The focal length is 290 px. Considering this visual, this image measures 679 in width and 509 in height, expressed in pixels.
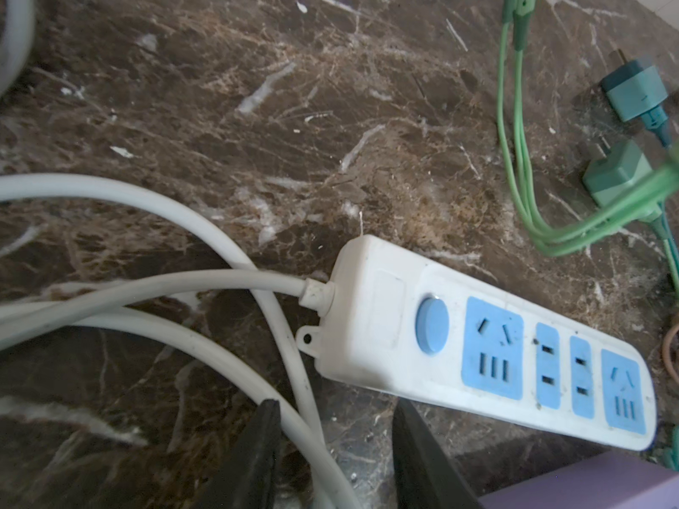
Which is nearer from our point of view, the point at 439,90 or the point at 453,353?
the point at 453,353

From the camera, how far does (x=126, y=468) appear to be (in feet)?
0.297

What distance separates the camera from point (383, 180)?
154mm

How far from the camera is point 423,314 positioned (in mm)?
109

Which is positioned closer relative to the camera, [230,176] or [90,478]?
[90,478]

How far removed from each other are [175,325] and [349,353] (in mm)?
62

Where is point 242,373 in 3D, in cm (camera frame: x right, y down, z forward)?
(-3.5, 4.0, 10.1)

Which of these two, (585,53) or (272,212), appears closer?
(272,212)

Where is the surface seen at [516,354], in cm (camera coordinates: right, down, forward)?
(7.7, 4.1, 12.6)

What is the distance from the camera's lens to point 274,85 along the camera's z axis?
14.1 centimetres

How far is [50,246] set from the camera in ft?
0.310

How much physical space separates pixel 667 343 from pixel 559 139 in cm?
16.9

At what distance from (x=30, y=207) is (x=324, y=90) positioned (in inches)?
5.13

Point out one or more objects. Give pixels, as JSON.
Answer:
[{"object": "white cord", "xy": [195, 282]}]

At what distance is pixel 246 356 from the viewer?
11.0 centimetres

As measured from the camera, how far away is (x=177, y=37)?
12.7 cm

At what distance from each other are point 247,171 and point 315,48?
0.266 ft

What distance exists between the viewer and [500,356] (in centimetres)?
12.2
